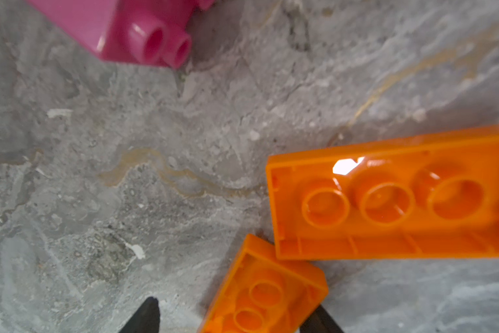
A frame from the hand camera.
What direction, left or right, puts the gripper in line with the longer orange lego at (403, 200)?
Right.
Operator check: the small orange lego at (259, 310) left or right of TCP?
Right.
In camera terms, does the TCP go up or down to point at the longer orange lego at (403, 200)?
Up.
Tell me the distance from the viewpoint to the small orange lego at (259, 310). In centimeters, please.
8.4 cm.
